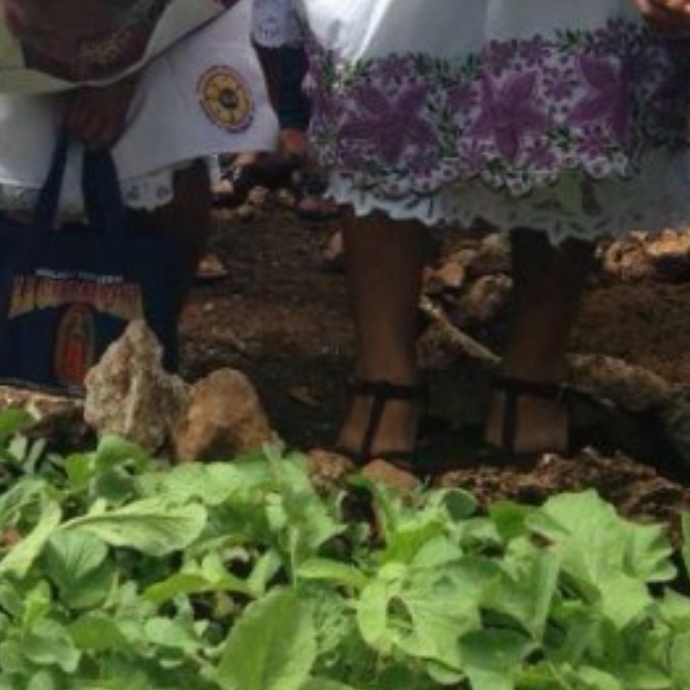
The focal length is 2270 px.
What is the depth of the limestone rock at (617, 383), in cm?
351.8
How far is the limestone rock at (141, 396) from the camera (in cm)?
309.6
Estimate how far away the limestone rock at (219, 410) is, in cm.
309.4
